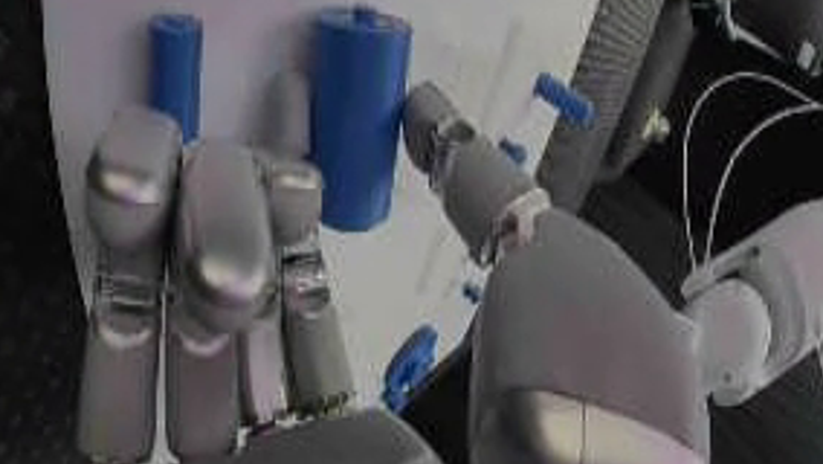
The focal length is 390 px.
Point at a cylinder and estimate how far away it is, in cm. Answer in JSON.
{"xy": [360, 56], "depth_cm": 11.4}
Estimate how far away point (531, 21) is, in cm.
22.4
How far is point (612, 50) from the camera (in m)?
0.404
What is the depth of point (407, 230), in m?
0.234
